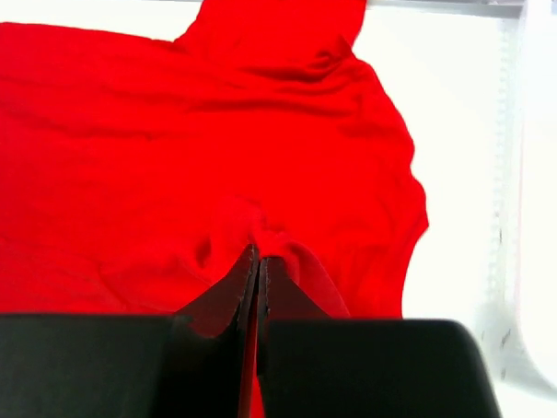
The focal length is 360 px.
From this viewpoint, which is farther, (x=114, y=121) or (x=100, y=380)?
(x=114, y=121)

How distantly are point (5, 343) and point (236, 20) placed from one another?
384mm

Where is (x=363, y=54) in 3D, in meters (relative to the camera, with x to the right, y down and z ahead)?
(0.080, -0.146, 0.342)

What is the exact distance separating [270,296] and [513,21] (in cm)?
37.8

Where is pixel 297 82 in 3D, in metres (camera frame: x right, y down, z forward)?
(0.018, -0.119, 0.339)

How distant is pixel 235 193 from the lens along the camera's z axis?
1.058 feet

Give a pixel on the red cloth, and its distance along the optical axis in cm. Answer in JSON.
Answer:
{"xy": [167, 144], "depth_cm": 34.4}

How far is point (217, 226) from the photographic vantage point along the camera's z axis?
12.18 inches

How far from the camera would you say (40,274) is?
331 mm

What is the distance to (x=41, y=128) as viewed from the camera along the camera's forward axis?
1.204 ft

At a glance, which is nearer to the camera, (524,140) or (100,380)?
(100,380)

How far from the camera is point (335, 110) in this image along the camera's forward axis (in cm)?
32.8

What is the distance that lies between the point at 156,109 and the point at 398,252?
263 millimetres

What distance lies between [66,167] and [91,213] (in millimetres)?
58

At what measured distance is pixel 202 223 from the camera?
0.320 meters

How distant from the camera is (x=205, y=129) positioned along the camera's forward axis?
1.122ft

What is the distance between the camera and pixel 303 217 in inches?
12.15

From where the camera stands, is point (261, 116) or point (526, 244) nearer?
point (526, 244)
